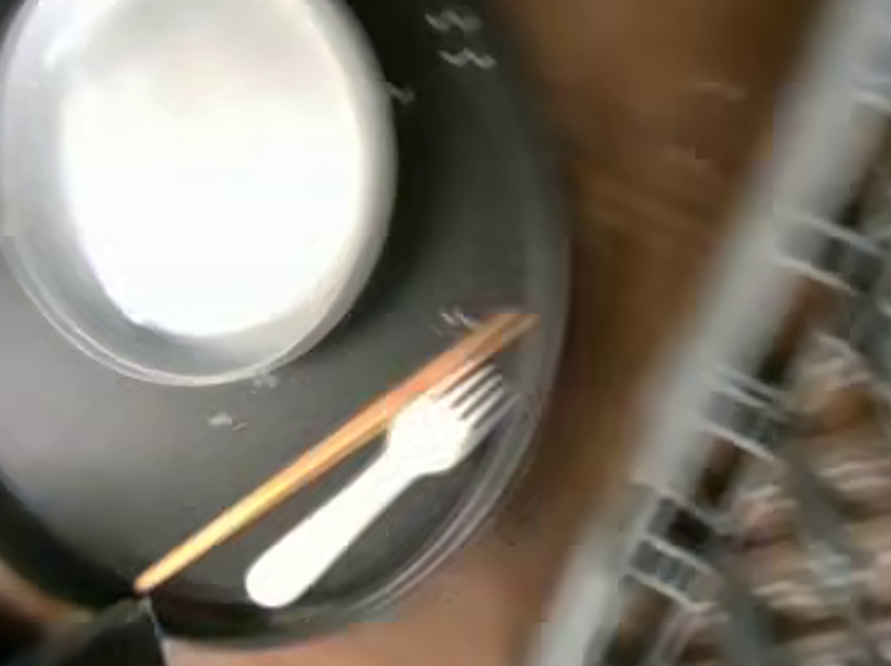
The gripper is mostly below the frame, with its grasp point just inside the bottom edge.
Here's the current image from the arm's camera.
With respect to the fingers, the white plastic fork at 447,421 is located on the left.
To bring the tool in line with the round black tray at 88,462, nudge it left.
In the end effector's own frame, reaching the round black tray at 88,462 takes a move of 22.3 centimeters left, 13.5 centimeters down and 25.8 centimeters forward.
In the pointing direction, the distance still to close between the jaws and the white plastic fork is 21.8 centimeters.
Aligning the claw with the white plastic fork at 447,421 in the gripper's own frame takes 3.8 centimeters left and 8.9 centimeters down.
